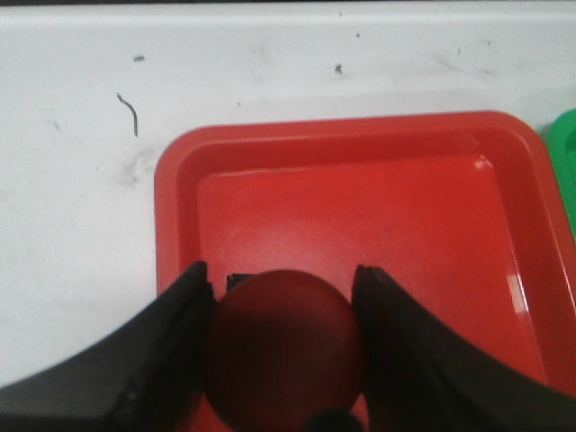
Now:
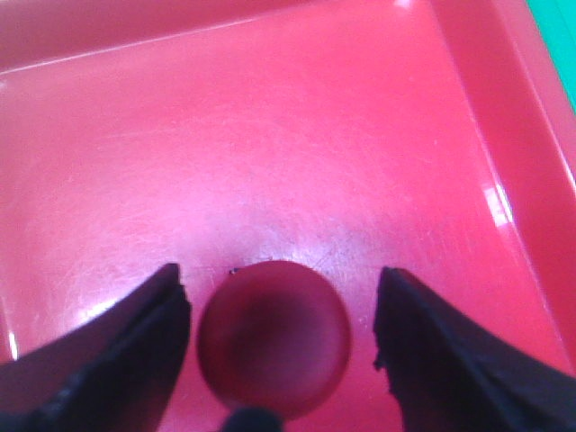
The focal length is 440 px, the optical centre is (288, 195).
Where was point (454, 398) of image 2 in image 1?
on the gripper
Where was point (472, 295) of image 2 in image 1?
hidden
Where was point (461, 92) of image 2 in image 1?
[509, 232]
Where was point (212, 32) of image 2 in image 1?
[350, 168]
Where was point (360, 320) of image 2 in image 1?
hidden
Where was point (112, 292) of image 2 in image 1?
hidden
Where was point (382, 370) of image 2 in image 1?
hidden
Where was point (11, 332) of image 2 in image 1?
hidden
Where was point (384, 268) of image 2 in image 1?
on the gripper
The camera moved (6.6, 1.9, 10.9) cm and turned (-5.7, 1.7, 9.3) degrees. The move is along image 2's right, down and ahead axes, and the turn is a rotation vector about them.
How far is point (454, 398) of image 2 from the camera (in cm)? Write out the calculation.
In image 1: it moves with the camera, so can't triangulate
Estimated depth: about 7.9 cm
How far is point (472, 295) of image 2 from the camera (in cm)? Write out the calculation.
In image 1: hidden, so can't triangulate
Estimated depth: about 19.9 cm
